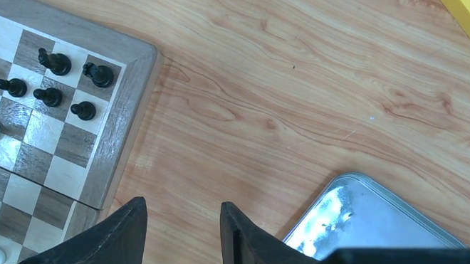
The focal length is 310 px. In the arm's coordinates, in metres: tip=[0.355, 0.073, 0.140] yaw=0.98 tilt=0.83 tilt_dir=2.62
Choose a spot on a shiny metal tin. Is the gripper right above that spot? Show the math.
Shiny metal tin: pixel (357, 216)
Where the gripper would land: (200, 181)
Offset right in the image ~ 0.133 m
Offset up in the image ~ -0.030 m
Image right, in the arm's axes = (cos(yaw), sin(yaw)) = (cos(0.98), sin(0.98)) = (0.557, 0.830)
Image up, in the arm's axes = (-sin(yaw), cos(yaw)) = (-0.830, 0.557)
Move = offset right * image right + offset up * image up = 0.133 * (0.557, 0.830) + (-0.030) * (-0.830, 0.557) = (0.099, 0.094) m
Target = tip + move = (0.355, 0.073) + (0.099, 0.094) = (0.454, 0.167) m
Length of the move = sqrt(0.099**2 + 0.094**2) = 0.137 m
Lined up (within 0.02 m)? 0.137 >= 0.02, so no
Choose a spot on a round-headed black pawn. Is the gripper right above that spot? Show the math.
Round-headed black pawn: pixel (49, 95)
Where the gripper would land: (200, 181)
Offset right in the image ~ -0.122 m
Offset up in the image ~ 0.074 m
Image right, in the arm's axes = (cos(yaw), sin(yaw)) = (cos(0.98), sin(0.98)) = (0.557, 0.830)
Image up, in the arm's axes = (-sin(yaw), cos(yaw)) = (-0.830, 0.557)
Move = offset right * image right + offset up * image up = -0.122 * (0.557, 0.830) + 0.074 * (-0.830, 0.557) = (-0.129, -0.060) m
Target = tip + move = (0.355, 0.073) + (-0.129, -0.060) = (0.226, 0.013) m
Length of the move = sqrt((-0.129)**2 + (-0.060)**2) = 0.142 m
Lined up (within 0.02 m)? 0.142 >= 0.02, so no
